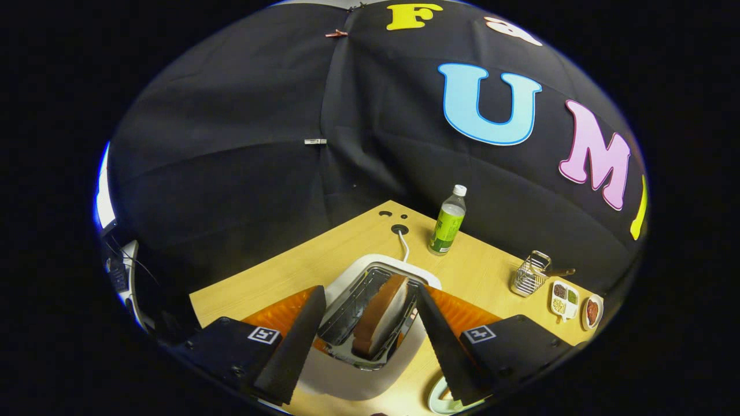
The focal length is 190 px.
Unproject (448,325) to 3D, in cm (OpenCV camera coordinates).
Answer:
(4.1, 7.0, 8.3)

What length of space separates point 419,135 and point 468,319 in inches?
25.28

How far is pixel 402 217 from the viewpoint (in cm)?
67.1

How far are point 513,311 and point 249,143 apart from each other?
3.132 ft

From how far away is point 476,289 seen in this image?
377 mm

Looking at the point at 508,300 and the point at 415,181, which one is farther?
the point at 415,181

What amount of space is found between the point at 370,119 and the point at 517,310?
0.869m

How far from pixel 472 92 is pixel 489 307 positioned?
0.679 metres

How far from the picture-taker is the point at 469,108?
1.436 ft

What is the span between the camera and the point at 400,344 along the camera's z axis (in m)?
0.136

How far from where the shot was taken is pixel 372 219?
63.9cm

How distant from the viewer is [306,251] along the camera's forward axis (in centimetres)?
45.9

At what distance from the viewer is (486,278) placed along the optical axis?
0.410 m

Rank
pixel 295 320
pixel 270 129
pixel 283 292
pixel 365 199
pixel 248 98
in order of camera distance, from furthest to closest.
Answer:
pixel 365 199 > pixel 270 129 > pixel 248 98 > pixel 283 292 > pixel 295 320

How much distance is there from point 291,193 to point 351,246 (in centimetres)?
41.4

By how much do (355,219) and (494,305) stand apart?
0.509 m

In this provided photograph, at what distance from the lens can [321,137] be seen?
728mm

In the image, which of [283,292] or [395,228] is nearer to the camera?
[283,292]

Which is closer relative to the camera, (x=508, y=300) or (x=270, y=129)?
(x=508, y=300)

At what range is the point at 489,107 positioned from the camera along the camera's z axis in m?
0.398

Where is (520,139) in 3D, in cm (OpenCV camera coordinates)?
(42.5, -25.6, 38.8)

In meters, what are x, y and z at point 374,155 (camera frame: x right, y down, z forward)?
(-0.002, -0.279, 0.735)

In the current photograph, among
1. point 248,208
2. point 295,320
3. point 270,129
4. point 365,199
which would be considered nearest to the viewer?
point 295,320
